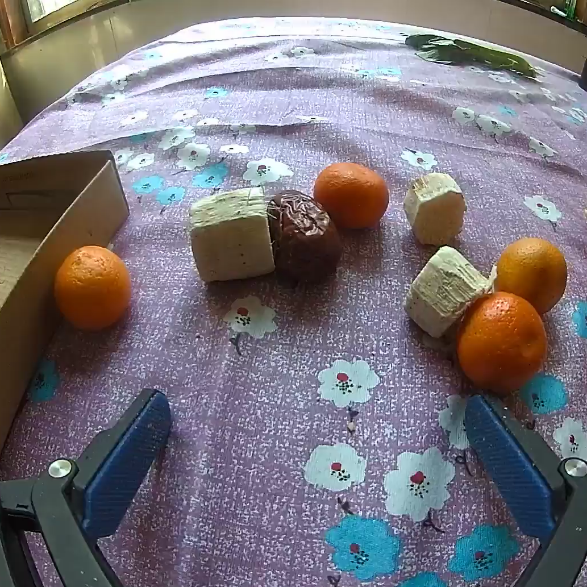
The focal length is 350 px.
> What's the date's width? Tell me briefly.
25 millimetres
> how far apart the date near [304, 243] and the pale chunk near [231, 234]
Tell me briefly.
27 millimetres or so.
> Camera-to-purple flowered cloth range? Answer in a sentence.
It's 124 millimetres away.
